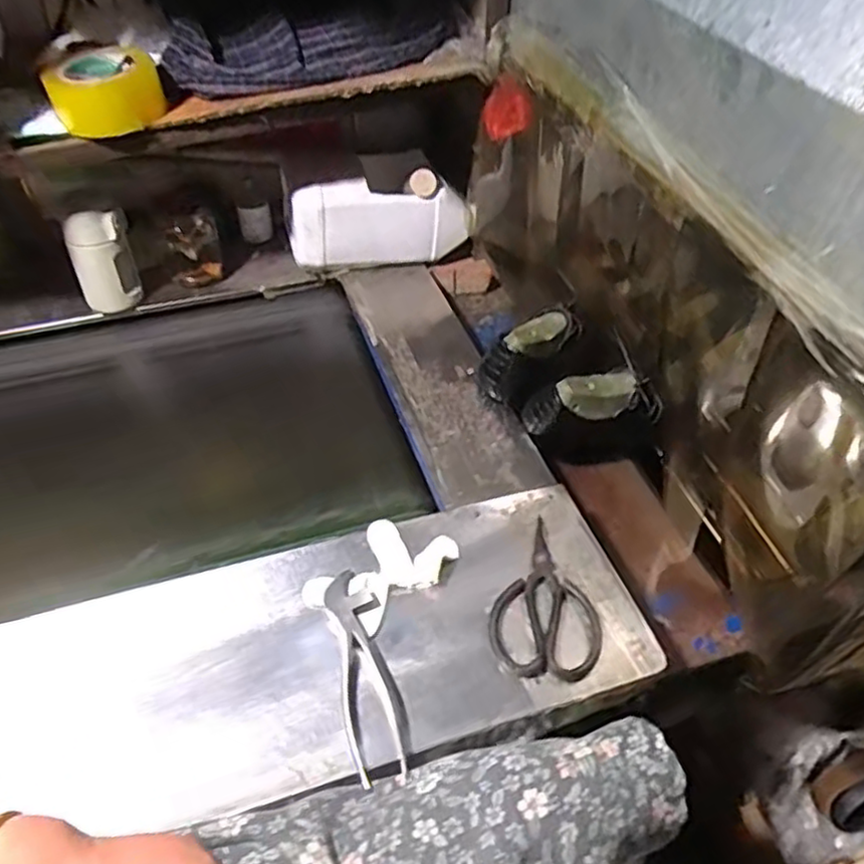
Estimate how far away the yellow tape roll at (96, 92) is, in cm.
78.7
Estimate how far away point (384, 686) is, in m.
0.61
